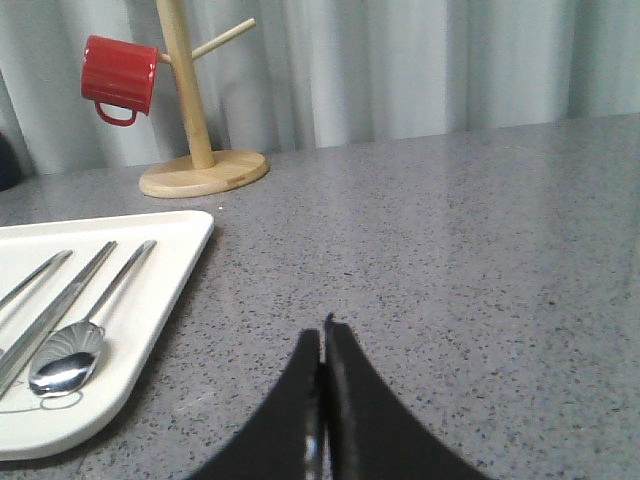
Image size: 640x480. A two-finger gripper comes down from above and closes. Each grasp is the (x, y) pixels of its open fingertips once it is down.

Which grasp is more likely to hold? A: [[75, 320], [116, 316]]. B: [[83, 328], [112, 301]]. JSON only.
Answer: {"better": "A", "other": "too_narrow"}

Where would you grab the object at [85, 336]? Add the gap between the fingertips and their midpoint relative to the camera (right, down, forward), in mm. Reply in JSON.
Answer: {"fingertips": [[85, 306], [130, 299]], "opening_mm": 29, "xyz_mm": [-139, 49, 330]}

